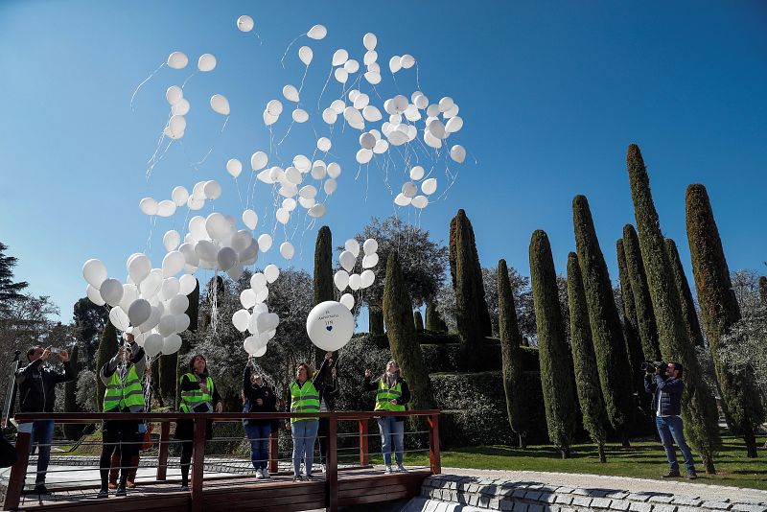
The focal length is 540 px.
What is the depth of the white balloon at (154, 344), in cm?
629.3
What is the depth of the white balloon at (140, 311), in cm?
571.9
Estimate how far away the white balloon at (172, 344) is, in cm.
675.8
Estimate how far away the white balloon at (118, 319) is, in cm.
627.0
